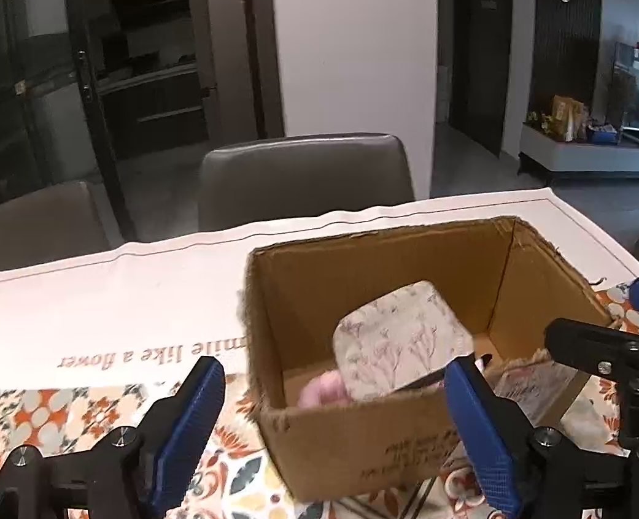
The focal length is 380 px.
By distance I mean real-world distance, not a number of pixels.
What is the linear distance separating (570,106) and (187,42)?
3.07 metres

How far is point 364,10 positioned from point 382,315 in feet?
4.00

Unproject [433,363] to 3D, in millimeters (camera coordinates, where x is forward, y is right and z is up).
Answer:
(260, 83, -76)

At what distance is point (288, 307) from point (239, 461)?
0.14 metres

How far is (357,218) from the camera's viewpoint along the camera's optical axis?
0.60m

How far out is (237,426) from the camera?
0.32 m

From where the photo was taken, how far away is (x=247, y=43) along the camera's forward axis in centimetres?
119.4

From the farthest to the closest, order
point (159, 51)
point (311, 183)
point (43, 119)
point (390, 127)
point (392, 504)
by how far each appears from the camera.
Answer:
point (159, 51)
point (43, 119)
point (390, 127)
point (311, 183)
point (392, 504)

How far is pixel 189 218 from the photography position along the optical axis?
2.10m

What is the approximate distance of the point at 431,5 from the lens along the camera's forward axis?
1.10 metres

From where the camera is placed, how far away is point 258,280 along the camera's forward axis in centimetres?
28.6

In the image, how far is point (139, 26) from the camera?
2631 mm

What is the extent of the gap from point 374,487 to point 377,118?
4.334 feet

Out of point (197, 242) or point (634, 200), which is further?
point (634, 200)

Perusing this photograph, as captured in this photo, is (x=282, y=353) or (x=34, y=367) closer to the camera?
(x=282, y=353)

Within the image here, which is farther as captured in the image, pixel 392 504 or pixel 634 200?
pixel 634 200

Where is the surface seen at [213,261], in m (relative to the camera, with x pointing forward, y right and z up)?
(0.533, -0.154, -0.003)

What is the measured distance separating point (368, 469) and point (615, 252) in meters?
0.54

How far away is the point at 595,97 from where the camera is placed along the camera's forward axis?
2.10 meters

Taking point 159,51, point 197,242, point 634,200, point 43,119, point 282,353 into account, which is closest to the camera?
point 282,353

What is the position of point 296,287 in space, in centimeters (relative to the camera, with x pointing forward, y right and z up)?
(30.3, -1.8, -2.2)

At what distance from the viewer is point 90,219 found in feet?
1.94

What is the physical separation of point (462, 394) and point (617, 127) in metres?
3.00
